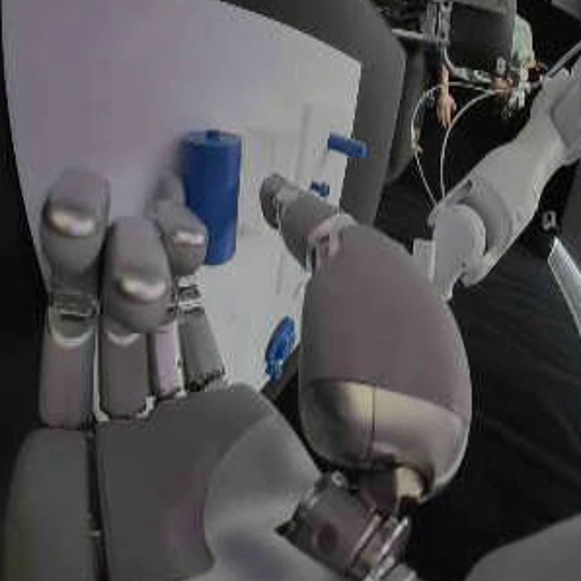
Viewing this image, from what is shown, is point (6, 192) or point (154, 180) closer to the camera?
point (6, 192)

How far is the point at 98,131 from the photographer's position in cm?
8.3

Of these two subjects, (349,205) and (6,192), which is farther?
(349,205)

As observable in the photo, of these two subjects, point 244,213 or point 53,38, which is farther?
point 244,213

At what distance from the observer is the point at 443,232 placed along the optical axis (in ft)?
1.085

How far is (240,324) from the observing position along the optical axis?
0.263 m

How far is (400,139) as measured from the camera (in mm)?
1357

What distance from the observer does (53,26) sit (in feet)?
0.156

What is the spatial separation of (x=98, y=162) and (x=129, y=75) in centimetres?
3.6

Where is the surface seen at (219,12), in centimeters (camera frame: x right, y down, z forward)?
(-3.4, -12.5, 10.9)

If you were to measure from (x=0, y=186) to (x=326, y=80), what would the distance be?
0.912 ft

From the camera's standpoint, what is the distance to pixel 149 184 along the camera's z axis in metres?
0.118

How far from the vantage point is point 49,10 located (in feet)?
0.142

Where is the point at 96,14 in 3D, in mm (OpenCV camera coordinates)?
(-74, -89, 59)

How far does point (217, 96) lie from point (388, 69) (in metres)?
0.475

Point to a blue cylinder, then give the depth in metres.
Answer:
(211,190), 0.121 metres

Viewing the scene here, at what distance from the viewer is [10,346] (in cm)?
8.0
